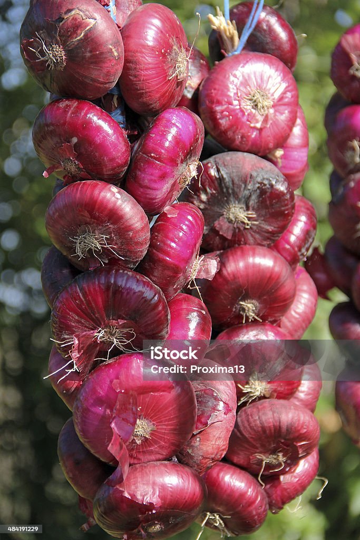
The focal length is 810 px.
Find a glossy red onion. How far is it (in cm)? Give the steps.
Pixel: (107, 315)
Opposite edges: (52, 335), (163, 296)
Size in the image = √((163 - 52)² + (335 - 296)²) = 118 px
Real size ≈ 7.9 cm
Depth = focal length × real size / size in the image = 810 × 7.9 / 118 = 54.2 cm
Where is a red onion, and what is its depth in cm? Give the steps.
Pixel: (140, 409)
Opposite edges: (75, 401), (195, 420)
Size in the image = √((195 - 75)² + (420 - 401)²) = 121 px
Real size ≈ 8.2 cm
Depth = focal length × real size / size in the image = 810 × 8.2 / 121 = 54.9 cm
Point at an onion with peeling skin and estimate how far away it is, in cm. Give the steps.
Pixel: (241, 201)
Opposite edges: (192, 182), (289, 220)
Size in the image = √((289 - 192)² + (220 - 182)²) = 104 px
Real size ≈ 8.1 cm
Depth = focal length × real size / size in the image = 810 × 8.1 / 104 = 63.1 cm
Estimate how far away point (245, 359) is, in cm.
61.8
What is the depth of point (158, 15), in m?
0.572
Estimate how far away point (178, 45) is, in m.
0.586
